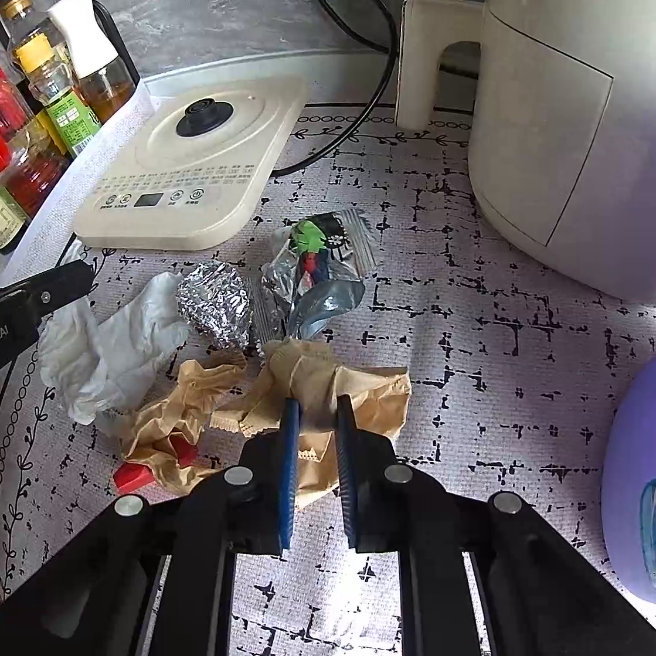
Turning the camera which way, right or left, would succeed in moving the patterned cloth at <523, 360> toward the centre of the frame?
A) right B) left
A
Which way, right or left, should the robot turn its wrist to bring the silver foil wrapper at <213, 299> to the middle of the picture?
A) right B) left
B
